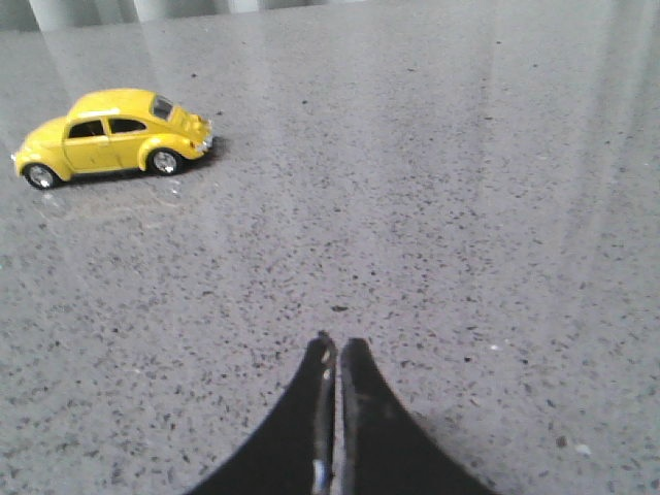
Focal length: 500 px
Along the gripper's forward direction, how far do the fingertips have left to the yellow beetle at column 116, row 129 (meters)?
About 0.182 meters
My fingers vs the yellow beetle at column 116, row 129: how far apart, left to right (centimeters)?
Left: 11.6 centimeters
